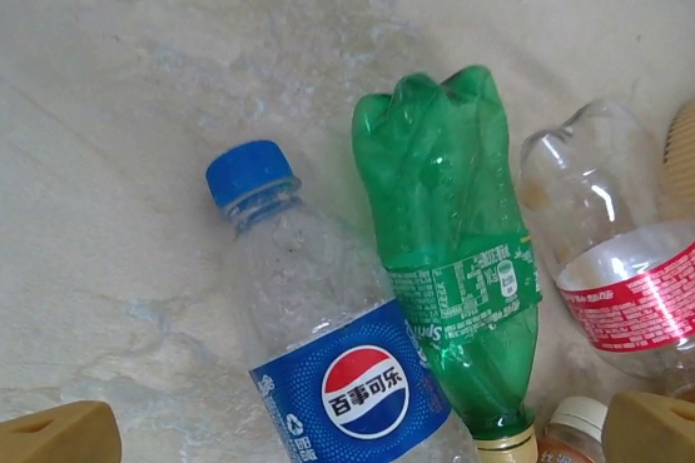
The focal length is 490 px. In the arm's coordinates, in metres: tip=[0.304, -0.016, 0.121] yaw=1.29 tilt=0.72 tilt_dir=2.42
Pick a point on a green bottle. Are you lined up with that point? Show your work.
Green bottle: at (451, 258)
Going straight down, the gripper lands at: (289, 387)
Offset right in the image ≈ 0.057 m
Offset up in the image ≈ 0.043 m
Image right, in the arm's axes = (cos(yaw), sin(yaw)) = (cos(1.29), sin(1.29)) = (0.277, 0.961)
Image up, in the arm's axes = (-sin(yaw), cos(yaw)) = (-0.961, 0.277)
Move = offset right × image right + offset up × image up = 0.057 × (0.277, 0.961) + 0.043 × (-0.961, 0.277) = (-0.026, 0.067) m
Target = tip + move = (0.304, -0.016) + (-0.026, 0.067) = (0.278, 0.051) m
Distance to move = √((-0.026)² + 0.067²) = 0.072 m
Lined up (within 0.02 m)? 0.072 ≥ 0.02, so no
